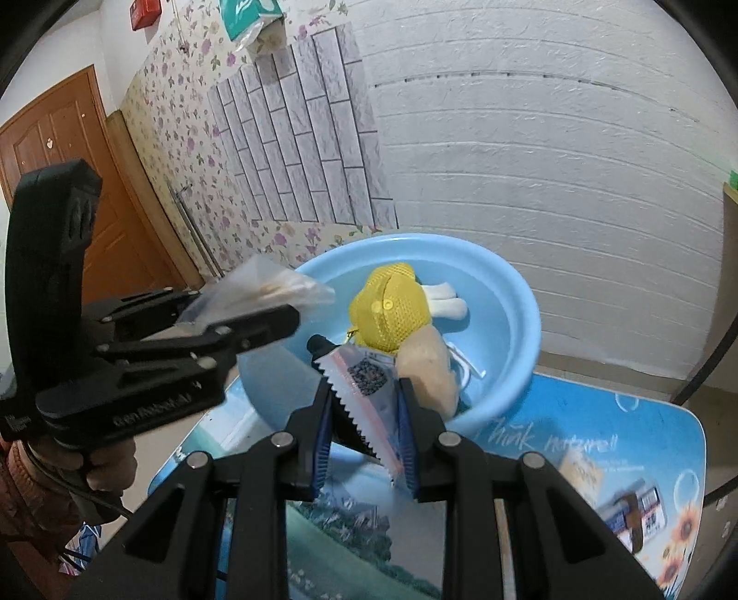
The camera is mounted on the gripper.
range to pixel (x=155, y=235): 1524 mm
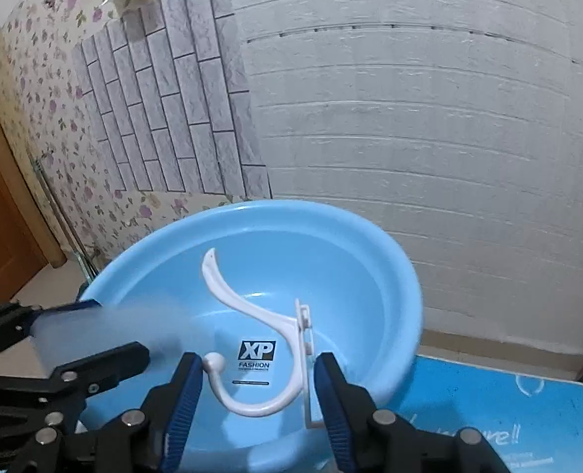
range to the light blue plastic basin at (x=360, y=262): 241 mm
